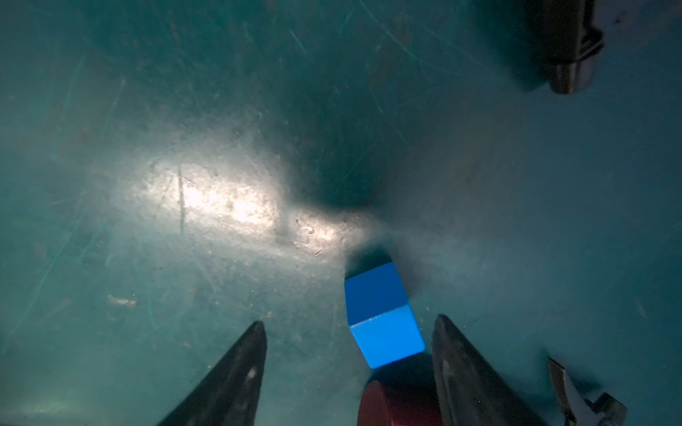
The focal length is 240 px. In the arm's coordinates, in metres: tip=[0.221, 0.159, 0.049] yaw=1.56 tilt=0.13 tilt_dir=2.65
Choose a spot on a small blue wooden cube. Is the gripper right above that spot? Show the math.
Small blue wooden cube: pixel (382, 313)
Where the gripper would land: (336, 266)
Gap right in the image ≈ 0.019 m
Gap up in the image ≈ -0.003 m
Image right, in the arm's axes = (cos(yaw), sin(yaw)) = (cos(1.56), sin(1.56)) = (0.011, 1.000)
Image up, in the arm's axes = (-sin(yaw), cos(yaw)) = (-1.000, 0.011)
Move = gap right × image right + gap up × image up = 0.019 × (0.011, 1.000) + (-0.003) × (-1.000, 0.011) = (0.003, 0.019) m
Target = tip + move = (0.221, 0.159) + (0.003, 0.019) = (0.224, 0.178) m
Distance to move = √(0.003² + 0.019²) = 0.019 m
Lined up (within 0.02 m)? 0.019 < 0.02, so yes
